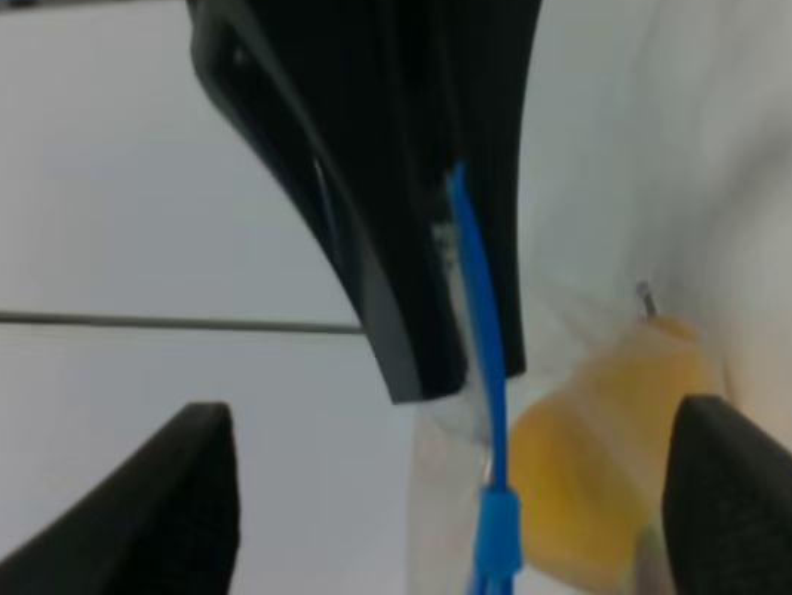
How far left or right should I steer the arm to line up with the blue zipper strip seen at 478,328, in mm? Use signs: + is right.
4
Advance the TCP 40 millimetres along its approach direction: would it remain short of the blue zipper strip seen at 478,328? (Y/N)
N.
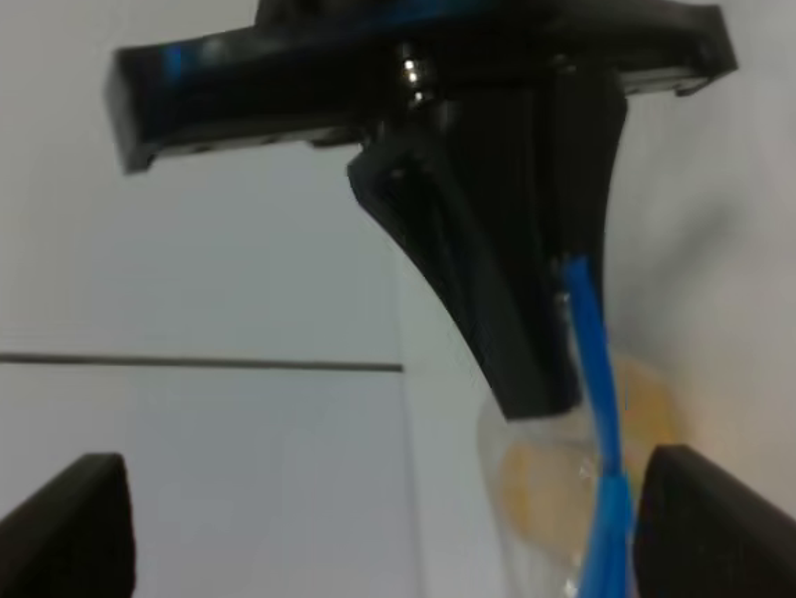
How far left or right should I steer the arm to line up with the strip seen at 598,426, in mm? Use signs: + is right.
58
Advance the TCP 140 millimetres along its approach direction: would it remain short of the strip seen at 598,426? (Y/N)
N.
